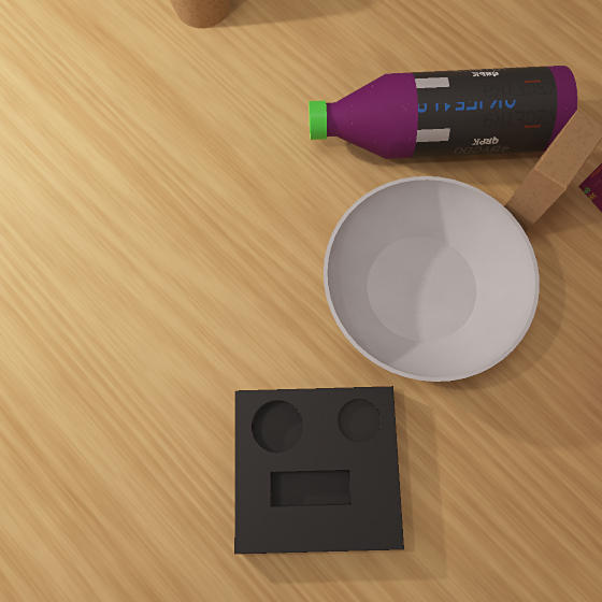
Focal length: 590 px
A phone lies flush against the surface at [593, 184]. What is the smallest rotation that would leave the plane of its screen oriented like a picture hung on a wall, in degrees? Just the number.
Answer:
0
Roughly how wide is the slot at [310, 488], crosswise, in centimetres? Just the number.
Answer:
2
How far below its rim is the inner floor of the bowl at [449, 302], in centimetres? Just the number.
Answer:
4
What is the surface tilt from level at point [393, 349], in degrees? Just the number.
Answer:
41
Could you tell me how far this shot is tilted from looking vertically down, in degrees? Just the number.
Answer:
15
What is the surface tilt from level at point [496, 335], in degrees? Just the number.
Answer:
47
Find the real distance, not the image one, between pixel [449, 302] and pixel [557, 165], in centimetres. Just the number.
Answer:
12
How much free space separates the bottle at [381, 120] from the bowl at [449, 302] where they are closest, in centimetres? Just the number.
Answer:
3
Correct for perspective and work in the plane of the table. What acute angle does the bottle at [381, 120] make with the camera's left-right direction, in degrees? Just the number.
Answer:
3
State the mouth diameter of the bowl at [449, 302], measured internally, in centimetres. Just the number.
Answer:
15
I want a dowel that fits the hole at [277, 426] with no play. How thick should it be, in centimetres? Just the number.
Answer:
4
